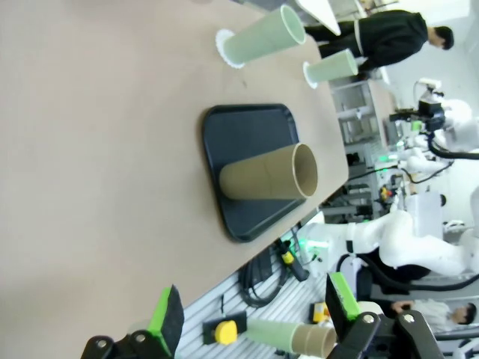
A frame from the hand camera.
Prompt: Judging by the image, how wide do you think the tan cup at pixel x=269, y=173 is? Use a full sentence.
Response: The true width of the tan cup at pixel x=269, y=173 is 7.4 cm.

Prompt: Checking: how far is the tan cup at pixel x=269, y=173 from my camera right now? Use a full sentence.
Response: The z-distance from the camera to the tan cup at pixel x=269, y=173 is 40.3 cm.

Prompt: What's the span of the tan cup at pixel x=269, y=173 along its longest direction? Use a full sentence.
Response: In real life, the tan cup at pixel x=269, y=173 is about 16.8 cm long.

